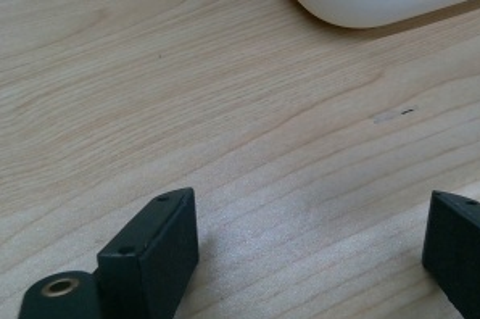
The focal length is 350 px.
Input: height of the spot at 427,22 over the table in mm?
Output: roughly 0 millimeters
